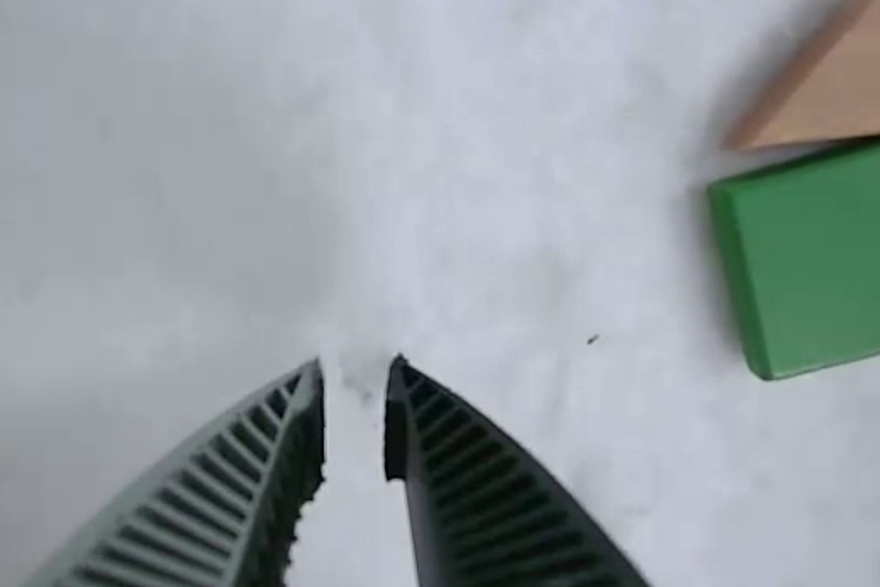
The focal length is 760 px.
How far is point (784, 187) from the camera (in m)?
0.120
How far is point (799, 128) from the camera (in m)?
0.119
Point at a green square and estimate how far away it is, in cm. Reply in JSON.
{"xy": [816, 229], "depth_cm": 12.1}
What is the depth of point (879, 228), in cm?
12.0
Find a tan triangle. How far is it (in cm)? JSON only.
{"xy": [846, 85], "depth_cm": 11.7}
